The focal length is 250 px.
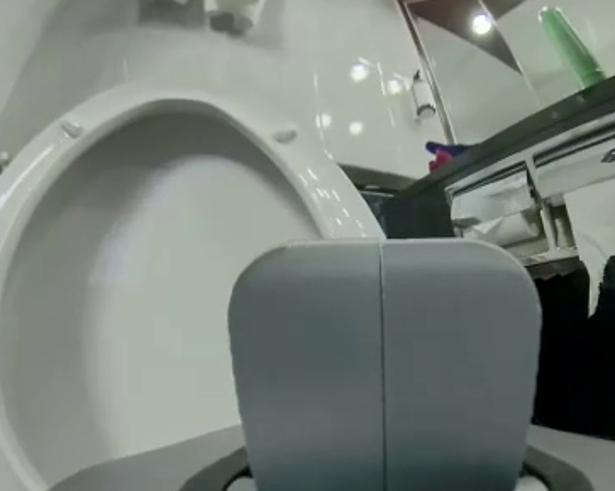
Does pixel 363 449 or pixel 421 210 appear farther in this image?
pixel 421 210

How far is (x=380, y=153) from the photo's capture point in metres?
0.64

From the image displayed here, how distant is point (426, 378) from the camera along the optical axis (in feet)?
0.15

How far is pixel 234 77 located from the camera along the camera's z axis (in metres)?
0.54

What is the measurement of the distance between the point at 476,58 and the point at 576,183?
3.727ft

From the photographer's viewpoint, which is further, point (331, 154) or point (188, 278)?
point (331, 154)

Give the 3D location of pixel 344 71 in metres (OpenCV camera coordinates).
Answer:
(0.079, -0.496, 0.677)

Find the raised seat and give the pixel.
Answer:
(97, 297)

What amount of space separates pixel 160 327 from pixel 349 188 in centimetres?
20.0

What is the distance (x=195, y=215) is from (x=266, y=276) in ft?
0.64

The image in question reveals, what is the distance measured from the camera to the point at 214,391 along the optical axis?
0.544ft

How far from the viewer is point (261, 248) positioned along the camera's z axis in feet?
0.71

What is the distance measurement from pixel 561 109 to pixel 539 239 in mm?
184

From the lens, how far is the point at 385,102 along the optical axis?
706 mm

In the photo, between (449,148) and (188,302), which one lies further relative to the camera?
(449,148)

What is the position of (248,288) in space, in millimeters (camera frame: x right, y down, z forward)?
(-14, 10, 61)

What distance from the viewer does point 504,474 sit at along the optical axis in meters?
0.04

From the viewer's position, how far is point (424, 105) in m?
0.69
